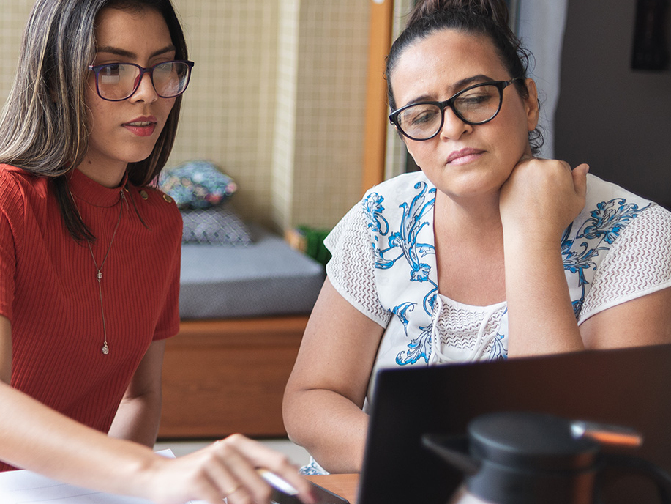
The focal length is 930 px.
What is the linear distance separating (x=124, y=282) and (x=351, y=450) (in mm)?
455

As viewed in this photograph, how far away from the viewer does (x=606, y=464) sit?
728 mm

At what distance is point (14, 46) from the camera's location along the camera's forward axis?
4115 millimetres

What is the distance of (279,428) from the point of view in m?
3.36

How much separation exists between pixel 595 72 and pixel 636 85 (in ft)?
0.50

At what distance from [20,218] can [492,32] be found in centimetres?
75

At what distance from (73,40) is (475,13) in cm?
60

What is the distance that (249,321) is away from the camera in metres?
3.32

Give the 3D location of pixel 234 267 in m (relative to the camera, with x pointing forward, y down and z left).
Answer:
(3.40, 0.06, 0.37)

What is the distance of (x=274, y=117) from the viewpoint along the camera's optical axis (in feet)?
14.5

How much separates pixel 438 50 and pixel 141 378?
2.45ft

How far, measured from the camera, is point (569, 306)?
1278mm

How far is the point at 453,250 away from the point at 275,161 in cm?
296

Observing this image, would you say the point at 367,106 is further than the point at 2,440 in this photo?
Yes

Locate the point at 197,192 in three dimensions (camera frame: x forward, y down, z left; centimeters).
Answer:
(397, -26, 59)

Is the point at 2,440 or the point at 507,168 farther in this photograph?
the point at 507,168

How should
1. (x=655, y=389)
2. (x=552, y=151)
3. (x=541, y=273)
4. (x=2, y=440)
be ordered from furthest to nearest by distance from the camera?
1. (x=552, y=151)
2. (x=541, y=273)
3. (x=2, y=440)
4. (x=655, y=389)

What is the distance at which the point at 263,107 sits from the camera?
4421 millimetres

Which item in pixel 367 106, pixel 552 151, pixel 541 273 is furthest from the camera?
pixel 367 106

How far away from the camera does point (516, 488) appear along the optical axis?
0.69m

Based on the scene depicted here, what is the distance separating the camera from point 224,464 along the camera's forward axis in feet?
2.82

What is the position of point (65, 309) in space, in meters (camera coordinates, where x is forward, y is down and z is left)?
(1.36, 0.09, 0.40)

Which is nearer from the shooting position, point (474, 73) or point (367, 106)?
point (474, 73)
